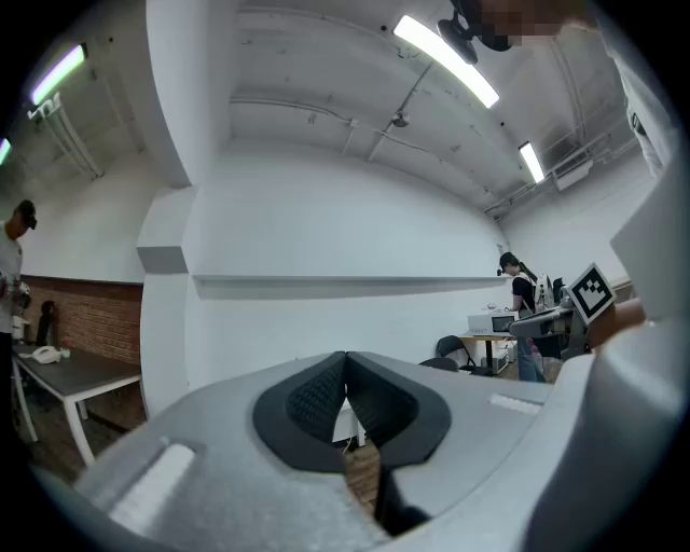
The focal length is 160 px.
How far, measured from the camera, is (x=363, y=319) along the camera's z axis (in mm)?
1455

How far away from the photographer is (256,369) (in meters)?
1.032

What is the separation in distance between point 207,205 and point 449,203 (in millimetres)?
3414

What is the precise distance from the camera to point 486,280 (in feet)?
8.304

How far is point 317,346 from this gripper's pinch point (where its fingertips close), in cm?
127.9

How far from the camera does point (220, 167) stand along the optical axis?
47.82 inches

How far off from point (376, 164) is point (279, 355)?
255.5 centimetres

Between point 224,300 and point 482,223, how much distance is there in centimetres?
459.1

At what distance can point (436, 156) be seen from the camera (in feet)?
6.294

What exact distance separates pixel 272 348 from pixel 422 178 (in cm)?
316.2

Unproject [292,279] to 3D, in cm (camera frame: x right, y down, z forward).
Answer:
(-43.4, 5.2, 129.9)

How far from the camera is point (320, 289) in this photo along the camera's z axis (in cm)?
140.0

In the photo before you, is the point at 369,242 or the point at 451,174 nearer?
the point at 369,242

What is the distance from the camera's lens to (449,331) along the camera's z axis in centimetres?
180.2

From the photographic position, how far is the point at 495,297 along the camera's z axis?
2.537 m

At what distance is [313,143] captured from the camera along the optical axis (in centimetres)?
170.7

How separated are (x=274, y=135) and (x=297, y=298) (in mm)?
1921

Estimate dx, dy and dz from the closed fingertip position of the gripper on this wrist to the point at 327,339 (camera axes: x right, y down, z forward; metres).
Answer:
(-0.160, 0.492, 1.180)

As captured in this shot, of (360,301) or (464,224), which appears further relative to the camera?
(464,224)

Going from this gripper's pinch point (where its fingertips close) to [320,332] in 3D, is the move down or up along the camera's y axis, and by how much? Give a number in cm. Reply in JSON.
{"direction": "down", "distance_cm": 43.5}

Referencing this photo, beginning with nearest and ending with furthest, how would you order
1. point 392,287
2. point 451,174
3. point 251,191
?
point 251,191 < point 392,287 < point 451,174

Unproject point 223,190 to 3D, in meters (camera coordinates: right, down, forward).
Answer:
(-1.097, -0.751, 1.169)

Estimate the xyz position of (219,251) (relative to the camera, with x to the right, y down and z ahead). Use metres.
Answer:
(-0.942, -0.163, 1.033)

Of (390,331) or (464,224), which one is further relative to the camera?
(464,224)

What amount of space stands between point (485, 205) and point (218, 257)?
509.9 cm

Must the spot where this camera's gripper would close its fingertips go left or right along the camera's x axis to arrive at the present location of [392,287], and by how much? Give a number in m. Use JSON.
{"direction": "right", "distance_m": 0.494}

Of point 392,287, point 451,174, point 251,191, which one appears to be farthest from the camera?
point 451,174
